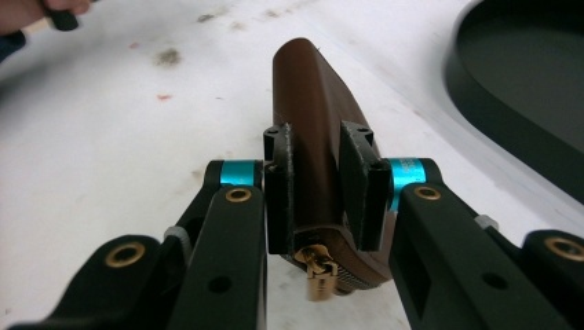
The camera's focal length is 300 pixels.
Camera distance of the wallet at (310, 88) in meters? Reply in plain English.
Answer:
The wallet at (310, 88) sits about 0.149m away.
The wallet at (310, 88) and the surface at (252, 211): distance in meters? Reply in plain English.
Answer:
That's roughly 0.094m.
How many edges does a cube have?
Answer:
Twelve edges
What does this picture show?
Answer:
A black robotic gripper is holding a brown zippered case or wallet above a white surface.
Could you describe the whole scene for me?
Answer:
A black gripper with bright blue accents has a brown zippered case between its two jaws. Below is a white surface with some smudges and stains. Part of a black, curved-edged object, perhaps a tray or pan, is at the right, and part of a hand appears at the top left.
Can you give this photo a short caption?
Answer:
Gripper holding a brown zip case
Which is at less depth: the surface at (252, 211) or the surface at (310, 81)? Reply in plain English.
Answer:
That's the surface at (252, 211).
From where this photo was taken, how far away is the surface at (424, 206) in meters? Reply in plain English.
Answer:
I'd say 0.071m.
